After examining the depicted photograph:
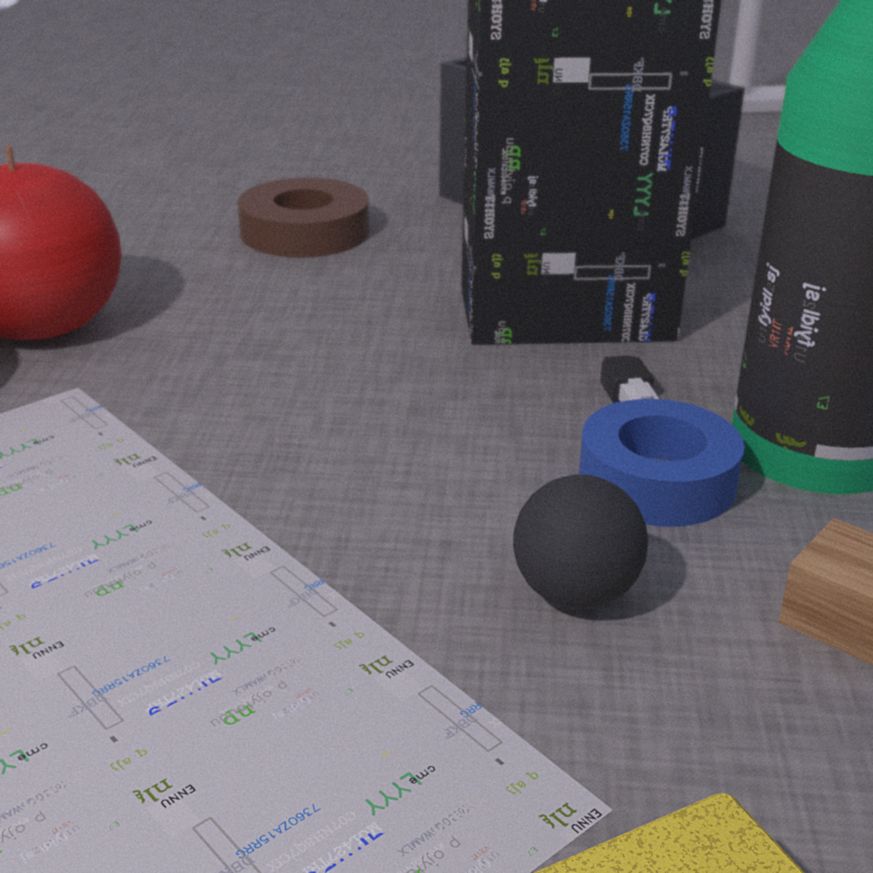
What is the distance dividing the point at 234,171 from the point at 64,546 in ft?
1.27

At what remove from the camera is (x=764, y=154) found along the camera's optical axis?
2.558ft

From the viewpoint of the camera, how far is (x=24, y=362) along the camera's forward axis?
0.52 meters

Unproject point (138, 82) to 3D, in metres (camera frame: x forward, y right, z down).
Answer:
(0.912, -0.225, -0.268)

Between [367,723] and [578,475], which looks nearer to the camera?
[367,723]

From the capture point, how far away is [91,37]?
1.03m

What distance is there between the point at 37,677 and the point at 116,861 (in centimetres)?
7.6

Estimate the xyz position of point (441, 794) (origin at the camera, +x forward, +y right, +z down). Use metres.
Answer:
(0.317, 0.001, 0.094)

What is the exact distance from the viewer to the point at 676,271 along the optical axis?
0.53 metres

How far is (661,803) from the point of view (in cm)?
31.6

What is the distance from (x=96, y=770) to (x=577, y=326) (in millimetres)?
300

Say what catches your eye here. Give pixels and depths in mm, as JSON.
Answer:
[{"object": "ball", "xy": [580, 541], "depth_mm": 358}]

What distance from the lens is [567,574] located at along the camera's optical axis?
360 mm

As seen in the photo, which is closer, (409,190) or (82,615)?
(82,615)

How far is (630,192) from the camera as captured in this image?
1.668ft

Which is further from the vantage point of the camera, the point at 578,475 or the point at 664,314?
the point at 664,314

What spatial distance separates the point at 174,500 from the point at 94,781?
132mm

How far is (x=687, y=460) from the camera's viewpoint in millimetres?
425
